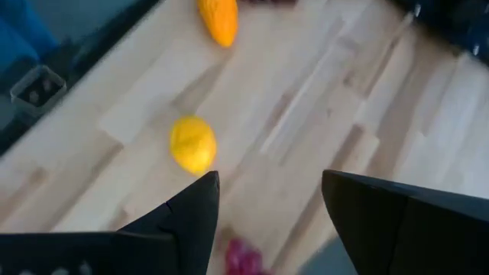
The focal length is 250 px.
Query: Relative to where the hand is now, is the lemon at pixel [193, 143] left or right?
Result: The lemon at pixel [193, 143] lies to the gripper's left.
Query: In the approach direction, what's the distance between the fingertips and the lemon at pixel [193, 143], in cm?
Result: The forward offset of the lemon at pixel [193, 143] from the gripper's fingertips along the tool axis is 14.3 centimetres.
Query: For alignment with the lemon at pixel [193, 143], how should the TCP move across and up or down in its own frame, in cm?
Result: In gripper coordinates, pointing the fingers straight at the lemon at pixel [193, 143] calls for a shift of 6.9 centimetres left and 4.1 centimetres down.
